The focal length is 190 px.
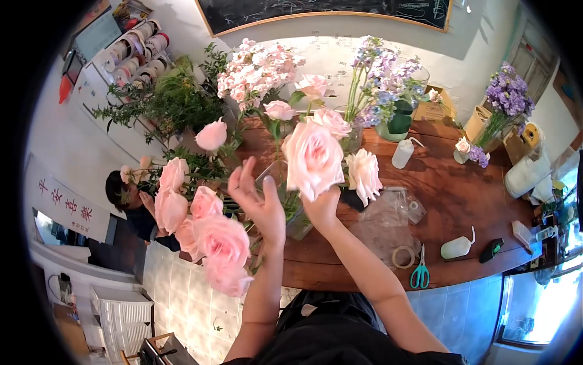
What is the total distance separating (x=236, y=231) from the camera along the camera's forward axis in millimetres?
200

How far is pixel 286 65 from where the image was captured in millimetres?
601

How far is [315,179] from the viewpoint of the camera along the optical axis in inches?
9.33

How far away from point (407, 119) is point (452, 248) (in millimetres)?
587

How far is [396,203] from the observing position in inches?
27.54

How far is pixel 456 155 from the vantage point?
2.403 ft

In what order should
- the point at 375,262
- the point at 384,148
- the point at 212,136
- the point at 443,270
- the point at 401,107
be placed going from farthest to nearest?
1. the point at 384,148
2. the point at 401,107
3. the point at 443,270
4. the point at 375,262
5. the point at 212,136

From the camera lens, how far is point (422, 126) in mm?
852

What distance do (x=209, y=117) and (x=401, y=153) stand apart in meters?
0.836

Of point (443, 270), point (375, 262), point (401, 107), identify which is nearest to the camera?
point (375, 262)

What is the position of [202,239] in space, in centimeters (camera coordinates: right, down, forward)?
(-12.8, 5.8, 19.7)

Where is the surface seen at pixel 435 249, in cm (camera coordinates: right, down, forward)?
(52.0, 23.6, 61.2)

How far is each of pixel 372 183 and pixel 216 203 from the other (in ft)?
0.814

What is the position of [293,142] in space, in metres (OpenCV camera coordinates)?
(-0.018, -0.060, 0.222)

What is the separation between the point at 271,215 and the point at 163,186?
0.728ft

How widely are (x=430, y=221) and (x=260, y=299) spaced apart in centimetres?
70.7

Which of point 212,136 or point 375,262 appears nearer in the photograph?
point 212,136

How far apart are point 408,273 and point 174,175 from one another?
2.556 ft

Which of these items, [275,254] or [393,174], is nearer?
[275,254]

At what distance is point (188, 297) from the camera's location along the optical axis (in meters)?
1.447

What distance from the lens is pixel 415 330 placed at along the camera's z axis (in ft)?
0.690

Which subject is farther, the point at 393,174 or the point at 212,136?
the point at 393,174

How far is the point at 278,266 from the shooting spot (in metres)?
0.324
